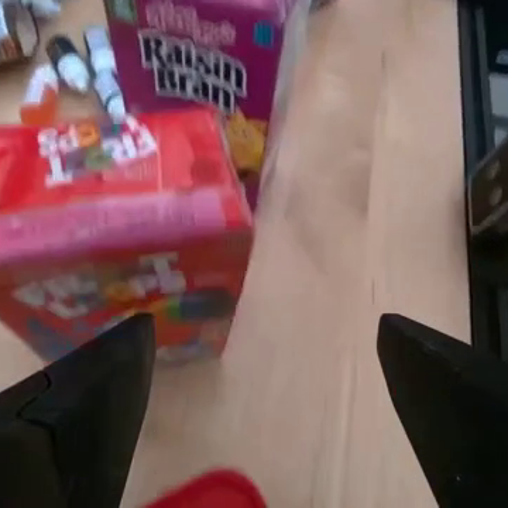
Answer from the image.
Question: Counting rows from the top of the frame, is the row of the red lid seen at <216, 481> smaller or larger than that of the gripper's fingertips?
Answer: larger

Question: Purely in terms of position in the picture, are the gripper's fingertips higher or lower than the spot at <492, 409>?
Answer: higher

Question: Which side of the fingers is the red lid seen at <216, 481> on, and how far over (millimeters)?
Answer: left by 15 millimeters

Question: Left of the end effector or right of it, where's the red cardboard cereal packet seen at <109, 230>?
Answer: left

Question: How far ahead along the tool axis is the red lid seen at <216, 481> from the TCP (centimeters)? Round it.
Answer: about 5 centimeters

